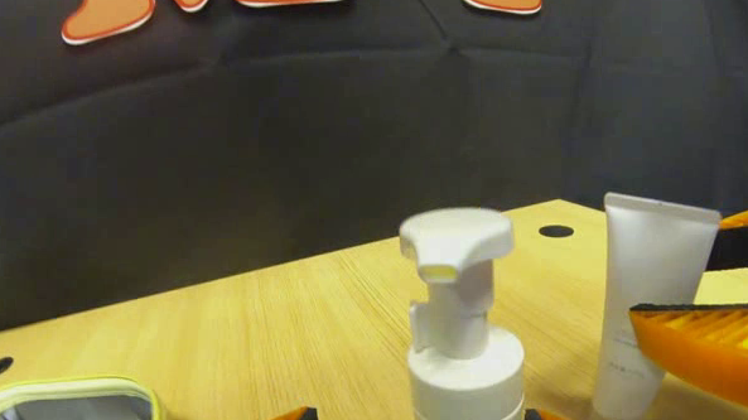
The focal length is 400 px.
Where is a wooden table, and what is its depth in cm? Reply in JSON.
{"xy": [319, 324], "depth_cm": 42.2}
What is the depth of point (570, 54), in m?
0.613
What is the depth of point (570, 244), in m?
0.561
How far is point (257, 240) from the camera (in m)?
0.542
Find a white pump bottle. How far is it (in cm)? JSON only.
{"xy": [464, 373], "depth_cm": 13.0}
